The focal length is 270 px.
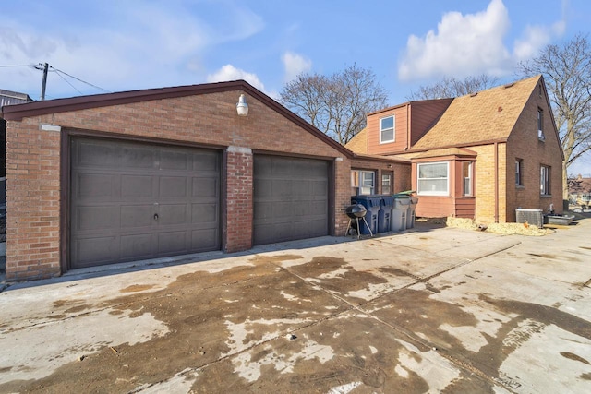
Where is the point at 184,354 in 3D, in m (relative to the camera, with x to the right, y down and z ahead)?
(-0.99, 1.40, 2.36)

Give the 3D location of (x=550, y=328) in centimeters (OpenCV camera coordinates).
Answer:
(280, 145, 291)

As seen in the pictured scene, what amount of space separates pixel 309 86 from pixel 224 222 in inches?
850

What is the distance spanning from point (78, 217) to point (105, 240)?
1.95 feet

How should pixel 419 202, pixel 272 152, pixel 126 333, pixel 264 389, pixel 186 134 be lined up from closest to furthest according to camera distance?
pixel 264 389 → pixel 126 333 → pixel 186 134 → pixel 272 152 → pixel 419 202

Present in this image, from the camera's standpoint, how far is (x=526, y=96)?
39.9ft

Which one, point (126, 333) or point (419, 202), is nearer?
point (126, 333)

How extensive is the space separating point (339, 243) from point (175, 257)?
401 centimetres

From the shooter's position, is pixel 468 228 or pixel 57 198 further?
pixel 468 228

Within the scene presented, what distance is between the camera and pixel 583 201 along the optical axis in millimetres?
27359

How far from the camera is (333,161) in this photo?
314 inches

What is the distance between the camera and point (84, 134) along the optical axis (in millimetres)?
4547

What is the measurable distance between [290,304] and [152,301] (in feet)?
5.87

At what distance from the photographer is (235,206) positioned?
6035 millimetres

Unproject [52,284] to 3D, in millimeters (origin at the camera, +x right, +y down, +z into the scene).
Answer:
(-3687, 1329, 4016)

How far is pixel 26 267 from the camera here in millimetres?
4125

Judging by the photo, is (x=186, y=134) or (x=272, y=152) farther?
(x=272, y=152)

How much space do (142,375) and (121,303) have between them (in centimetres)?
163

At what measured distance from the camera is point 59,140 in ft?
14.2

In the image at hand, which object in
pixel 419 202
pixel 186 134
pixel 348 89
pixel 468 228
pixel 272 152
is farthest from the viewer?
pixel 348 89

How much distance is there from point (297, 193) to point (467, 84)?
1085 inches

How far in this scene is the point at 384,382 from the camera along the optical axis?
2053 mm

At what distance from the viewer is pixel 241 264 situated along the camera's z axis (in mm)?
5129
